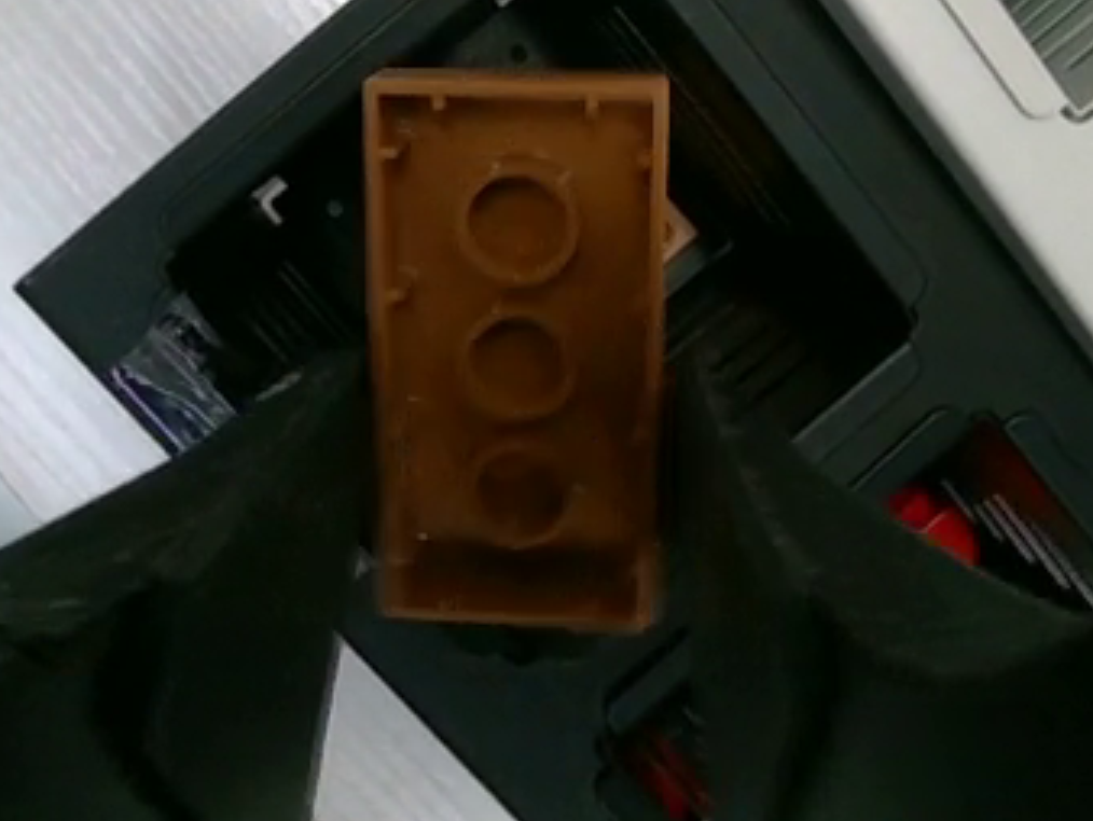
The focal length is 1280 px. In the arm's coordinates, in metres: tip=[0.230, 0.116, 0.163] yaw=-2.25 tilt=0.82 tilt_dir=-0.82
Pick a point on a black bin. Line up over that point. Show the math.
Black bin: at (810, 147)
Where the gripper would land: (514, 389)
Error right in the image ≈ 0.043 m
Error up in the image ≈ 0.030 m
Image right, in the arm's axes = (cos(yaw), sin(yaw)) = (cos(-2.25), sin(-2.25)) = (-0.628, -0.778)
Image up, in the arm's axes = (-sin(yaw), cos(yaw)) = (0.778, -0.628)
Move = error right × image right + error up × image up = 0.043 × (-0.628, -0.778) + 0.030 × (0.778, -0.628) = (-0.004, -0.052) m
New position = tip + move = (0.230, 0.116) + (-0.004, -0.052) = (0.226, 0.064) m
Length of the move = √((-0.004)² + (-0.052)²) = 0.052 m
Lined up to begin with (within 0.02 m)? 0.052 ≥ 0.02, so no
